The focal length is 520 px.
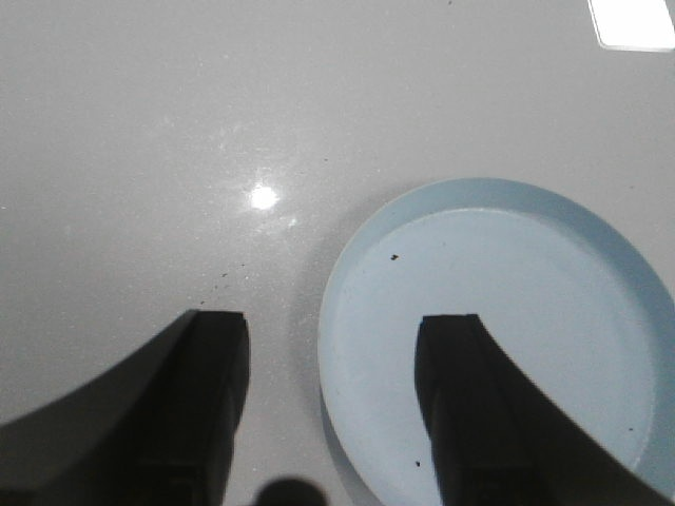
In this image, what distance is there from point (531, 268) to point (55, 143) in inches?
11.56

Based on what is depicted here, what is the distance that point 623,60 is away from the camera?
37.9cm

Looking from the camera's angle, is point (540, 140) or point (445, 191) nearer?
point (445, 191)

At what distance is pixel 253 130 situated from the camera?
1.085 feet

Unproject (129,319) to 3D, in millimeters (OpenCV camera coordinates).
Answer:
(-110, 47, 273)

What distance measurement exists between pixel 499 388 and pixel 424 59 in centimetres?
31.6

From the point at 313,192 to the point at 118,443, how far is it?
0.816 ft

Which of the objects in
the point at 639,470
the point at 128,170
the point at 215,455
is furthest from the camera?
the point at 128,170

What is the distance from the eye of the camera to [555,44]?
382 millimetres

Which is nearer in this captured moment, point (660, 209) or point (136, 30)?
point (660, 209)

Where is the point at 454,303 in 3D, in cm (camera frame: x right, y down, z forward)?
(6.4, 4.1, 28.9)

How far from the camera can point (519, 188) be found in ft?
1.038

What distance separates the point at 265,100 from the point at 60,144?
0.127m

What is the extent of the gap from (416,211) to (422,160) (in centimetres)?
3.8

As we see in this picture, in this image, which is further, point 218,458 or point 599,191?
point 599,191

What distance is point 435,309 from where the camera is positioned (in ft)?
0.941

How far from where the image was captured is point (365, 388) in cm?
26.5

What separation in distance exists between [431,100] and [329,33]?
0.297 ft

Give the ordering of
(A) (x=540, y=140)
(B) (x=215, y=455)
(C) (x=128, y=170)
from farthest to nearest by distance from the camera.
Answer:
(A) (x=540, y=140), (C) (x=128, y=170), (B) (x=215, y=455)

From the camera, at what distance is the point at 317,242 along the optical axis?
299 mm

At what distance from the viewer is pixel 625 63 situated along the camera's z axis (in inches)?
14.86

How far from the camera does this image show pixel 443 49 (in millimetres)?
373

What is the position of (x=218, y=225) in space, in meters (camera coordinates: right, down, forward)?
(-0.069, -0.003, 0.300)
